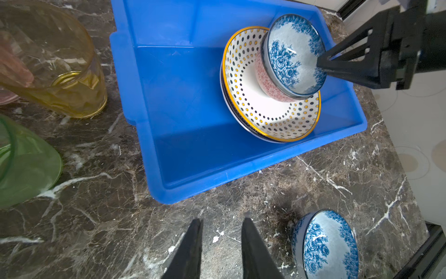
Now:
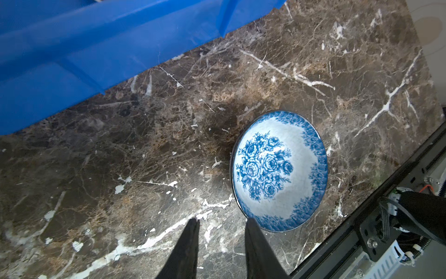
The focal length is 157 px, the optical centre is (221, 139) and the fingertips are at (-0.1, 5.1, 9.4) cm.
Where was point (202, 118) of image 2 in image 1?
[271, 197]
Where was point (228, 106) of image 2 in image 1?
[286, 192]
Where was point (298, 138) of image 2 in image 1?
[336, 230]
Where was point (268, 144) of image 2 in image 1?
[312, 228]
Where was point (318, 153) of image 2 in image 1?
[351, 245]
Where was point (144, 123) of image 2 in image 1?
[237, 193]
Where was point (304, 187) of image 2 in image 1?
[339, 270]
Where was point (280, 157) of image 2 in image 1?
[320, 240]
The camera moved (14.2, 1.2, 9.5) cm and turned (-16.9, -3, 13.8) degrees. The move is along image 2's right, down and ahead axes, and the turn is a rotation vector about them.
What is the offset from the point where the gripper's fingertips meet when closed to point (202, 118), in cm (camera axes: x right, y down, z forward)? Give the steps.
Match in image 1: (271, 197)
Lens distortion: small
With the camera's turn undone = (271, 197) rotated by (16.9, 3, -13.8) degrees = (284, 135)
Disparity in x = 284 - 202 = 82 px
Pixels from centre = 284 - 221 = 63 px
Depth = (focal length * move right - pixels from centre * move ahead) / disparity = (157 * 14.2 - 63 * 9.5) / 82 = (2229.4 - 598.5) / 82 = 1630.9 / 82 = 19.9 cm
Right of the camera ≈ -2.4 cm
Down from the camera ≈ -2.5 cm
From the fingertips = (right, down, depth) - fingertips = (-2.4, -2.5, 19.9) - (-0.1, 5.1, 9.4) = (-2.3, -7.6, 10.5) cm
Would the fingertips close on that exact spot? no
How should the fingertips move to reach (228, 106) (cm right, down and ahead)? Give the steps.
Match in image 1: (286, 192)
Lens distortion: small
With the camera's turn undone = (286, 192) rotated by (16.9, 3, -13.8) degrees = (298, 127)
Disparity in x = 298 - 228 = 70 px
Pixels from centre = 298 - 221 = 77 px
Depth = (focal length * move right - pixels from centre * move ahead) / disparity = (157 * 14.2 - 77 * 9.5) / 70 = (2229.4 - 731.5) / 70 = 1497.9 / 70 = 21.4 cm
Right of the camera ≈ 1.0 cm
Down from the camera ≈ -4.2 cm
From the fingertips = (right, down, depth) - fingertips = (1.0, -4.2, 21.4) - (-0.1, 5.1, 9.4) = (1.1, -9.3, 12.0) cm
Would the fingertips close on that exact spot? no
